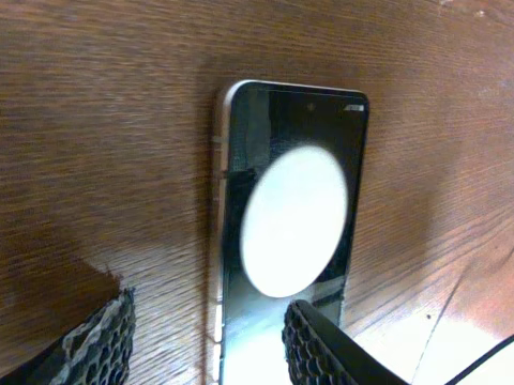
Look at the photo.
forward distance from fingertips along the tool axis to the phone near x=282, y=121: 39 mm.
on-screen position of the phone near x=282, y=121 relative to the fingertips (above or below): Above.
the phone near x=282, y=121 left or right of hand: Right.
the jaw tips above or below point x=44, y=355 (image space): Above.
